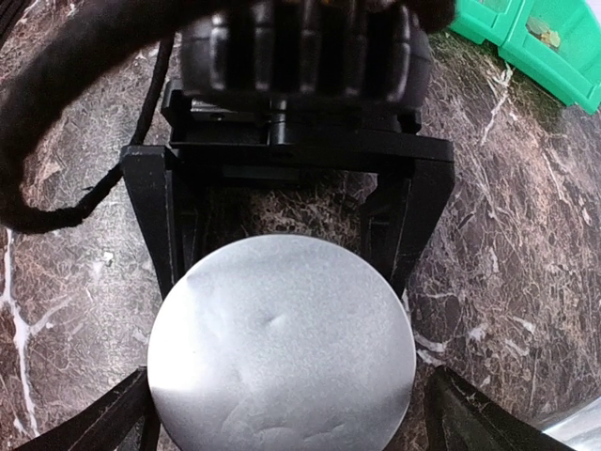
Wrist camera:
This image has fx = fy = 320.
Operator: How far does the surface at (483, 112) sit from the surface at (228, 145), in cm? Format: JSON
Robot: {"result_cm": 21.1}
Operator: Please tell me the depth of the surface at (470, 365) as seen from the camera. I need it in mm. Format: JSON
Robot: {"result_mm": 153}
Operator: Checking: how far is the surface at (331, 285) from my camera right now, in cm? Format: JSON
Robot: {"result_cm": 9.3}
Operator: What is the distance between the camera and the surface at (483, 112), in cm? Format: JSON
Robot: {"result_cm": 21.4}
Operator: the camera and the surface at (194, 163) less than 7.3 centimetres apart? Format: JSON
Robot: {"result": false}
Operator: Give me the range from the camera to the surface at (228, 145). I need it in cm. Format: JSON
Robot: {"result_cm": 11.6}
